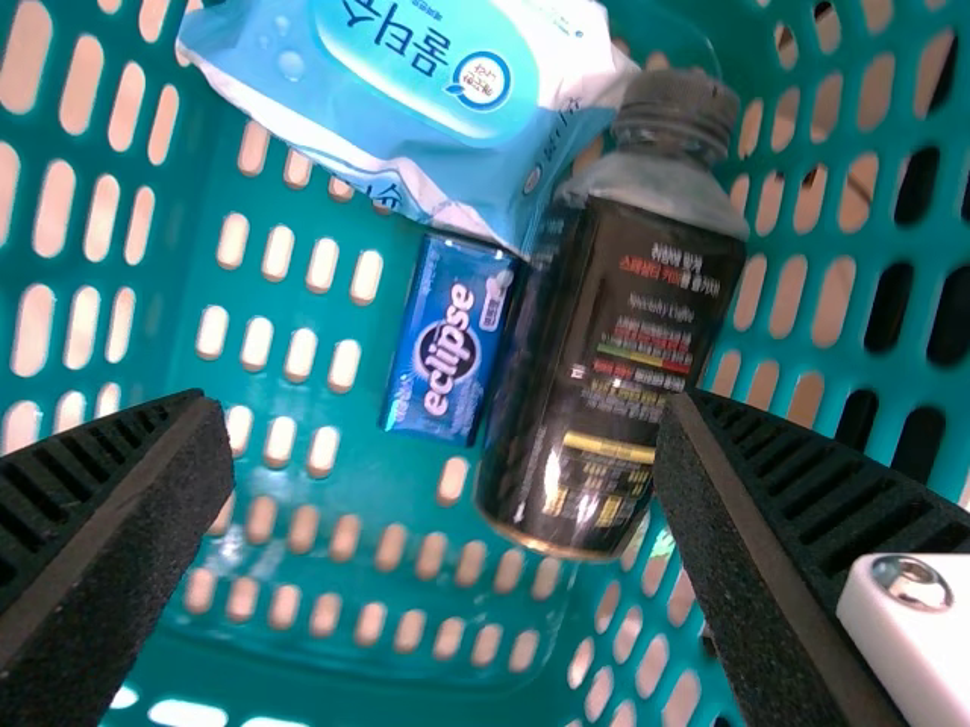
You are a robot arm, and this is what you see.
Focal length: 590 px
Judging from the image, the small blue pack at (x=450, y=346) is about 7.5 centimetres long.
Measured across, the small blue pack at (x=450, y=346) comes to 3.7 centimetres.
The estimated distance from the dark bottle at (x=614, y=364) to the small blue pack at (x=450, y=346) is 6.4 centimetres.
